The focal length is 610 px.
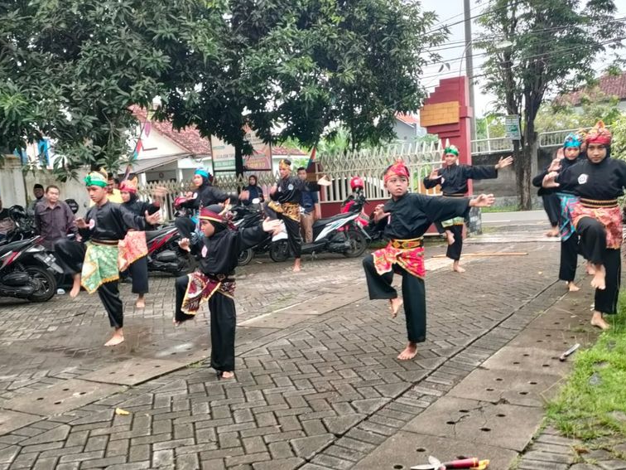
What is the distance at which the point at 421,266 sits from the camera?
5036mm

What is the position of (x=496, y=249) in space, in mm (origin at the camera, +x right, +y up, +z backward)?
(3301, -253, -10916)

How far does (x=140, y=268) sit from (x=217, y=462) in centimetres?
455

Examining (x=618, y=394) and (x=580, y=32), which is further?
(x=580, y=32)

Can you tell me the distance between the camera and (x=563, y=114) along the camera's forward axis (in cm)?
2583

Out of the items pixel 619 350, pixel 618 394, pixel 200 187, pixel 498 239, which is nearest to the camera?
pixel 618 394

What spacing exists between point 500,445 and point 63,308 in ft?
21.7

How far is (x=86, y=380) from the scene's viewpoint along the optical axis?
4.97 m

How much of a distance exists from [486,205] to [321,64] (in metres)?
7.95

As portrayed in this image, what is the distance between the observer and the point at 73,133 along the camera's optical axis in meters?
9.47

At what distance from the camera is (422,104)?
13391 mm

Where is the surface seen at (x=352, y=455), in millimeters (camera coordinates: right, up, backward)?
(213, -1188, -3296)

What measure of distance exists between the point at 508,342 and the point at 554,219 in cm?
523

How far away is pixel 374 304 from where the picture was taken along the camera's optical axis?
7.00 m

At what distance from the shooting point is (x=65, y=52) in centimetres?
1029

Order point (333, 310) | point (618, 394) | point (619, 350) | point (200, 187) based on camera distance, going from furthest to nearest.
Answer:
point (200, 187), point (333, 310), point (619, 350), point (618, 394)

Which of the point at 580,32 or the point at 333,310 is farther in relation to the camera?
the point at 580,32

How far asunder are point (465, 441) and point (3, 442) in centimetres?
277

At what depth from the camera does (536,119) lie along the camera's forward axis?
2979cm

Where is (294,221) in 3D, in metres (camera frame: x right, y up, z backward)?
(-0.32, 0.23, -10.49)

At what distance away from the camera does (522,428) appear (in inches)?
136

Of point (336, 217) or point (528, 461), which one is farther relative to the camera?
point (336, 217)

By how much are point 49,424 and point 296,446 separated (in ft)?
5.66
